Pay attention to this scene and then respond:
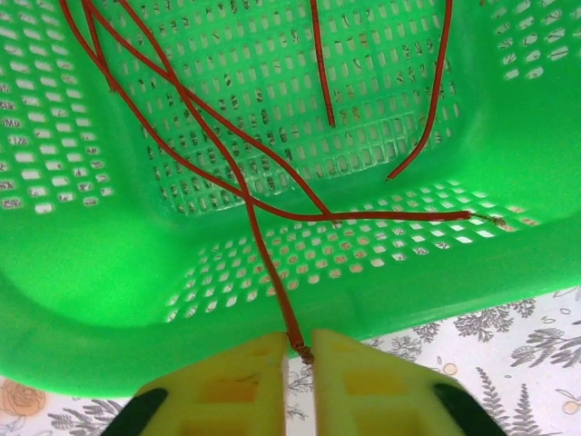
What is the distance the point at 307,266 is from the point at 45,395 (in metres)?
0.20

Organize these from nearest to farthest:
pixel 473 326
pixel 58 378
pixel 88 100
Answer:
pixel 58 378
pixel 88 100
pixel 473 326

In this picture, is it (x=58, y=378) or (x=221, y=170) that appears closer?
(x=58, y=378)

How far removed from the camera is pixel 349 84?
18.6 cm

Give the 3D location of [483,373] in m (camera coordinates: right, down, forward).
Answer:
(0.110, 0.090, 0.203)

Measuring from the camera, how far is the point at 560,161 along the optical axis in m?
0.14

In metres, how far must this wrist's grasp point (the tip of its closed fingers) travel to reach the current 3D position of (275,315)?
0.02

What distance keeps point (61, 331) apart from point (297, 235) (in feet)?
0.32

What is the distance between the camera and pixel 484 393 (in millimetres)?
205

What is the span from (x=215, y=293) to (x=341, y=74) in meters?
0.13

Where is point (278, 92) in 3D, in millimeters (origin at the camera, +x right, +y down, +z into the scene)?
(-8, -67, 188)

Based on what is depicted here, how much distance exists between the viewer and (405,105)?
0.19 m

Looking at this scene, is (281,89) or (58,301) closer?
(58,301)

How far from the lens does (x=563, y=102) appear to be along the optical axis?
5.65 inches

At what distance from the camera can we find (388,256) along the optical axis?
0.425ft

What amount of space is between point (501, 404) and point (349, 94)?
0.20 meters

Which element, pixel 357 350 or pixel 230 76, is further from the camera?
pixel 230 76

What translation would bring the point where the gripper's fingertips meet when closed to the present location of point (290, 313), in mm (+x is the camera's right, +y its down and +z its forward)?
(-3, -6, 11)

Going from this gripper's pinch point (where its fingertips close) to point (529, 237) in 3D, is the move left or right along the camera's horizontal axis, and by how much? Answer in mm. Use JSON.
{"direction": "right", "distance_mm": 68}

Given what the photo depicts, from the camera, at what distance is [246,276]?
14.6 cm

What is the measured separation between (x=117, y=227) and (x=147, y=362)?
8.5 centimetres

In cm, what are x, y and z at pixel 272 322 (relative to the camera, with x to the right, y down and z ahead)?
(-0.6, 3.1, 10.6)

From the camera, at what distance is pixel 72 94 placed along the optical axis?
0.17 m

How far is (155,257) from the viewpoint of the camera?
0.18 m

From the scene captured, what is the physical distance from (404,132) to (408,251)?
8.4 cm

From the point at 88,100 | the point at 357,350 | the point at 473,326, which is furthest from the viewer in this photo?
the point at 473,326

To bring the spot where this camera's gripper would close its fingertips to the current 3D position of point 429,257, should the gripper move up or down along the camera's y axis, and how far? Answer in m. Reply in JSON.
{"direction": "up", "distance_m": 0.022}
